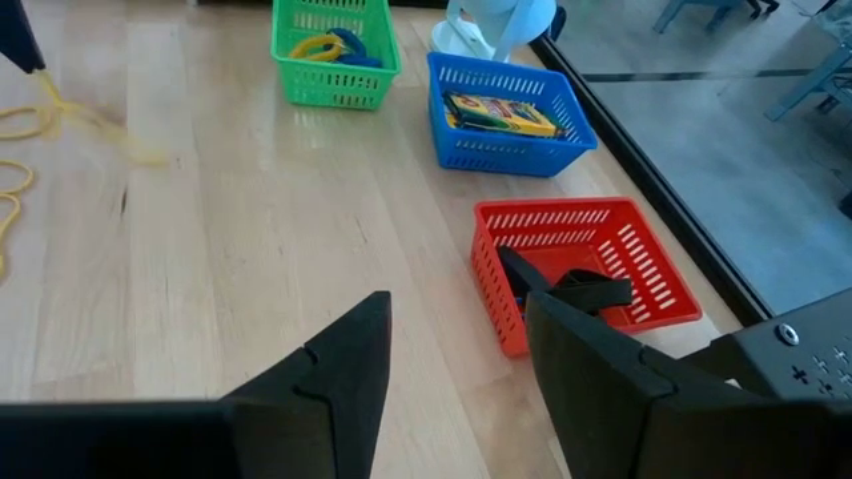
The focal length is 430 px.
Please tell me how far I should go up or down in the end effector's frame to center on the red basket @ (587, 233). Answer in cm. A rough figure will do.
down by 8 centimeters
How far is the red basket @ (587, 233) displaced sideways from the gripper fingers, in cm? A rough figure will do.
right by 14 centimeters
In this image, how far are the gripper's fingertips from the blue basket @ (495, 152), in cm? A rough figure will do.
31 centimeters
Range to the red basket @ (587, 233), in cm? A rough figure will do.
39 centimeters
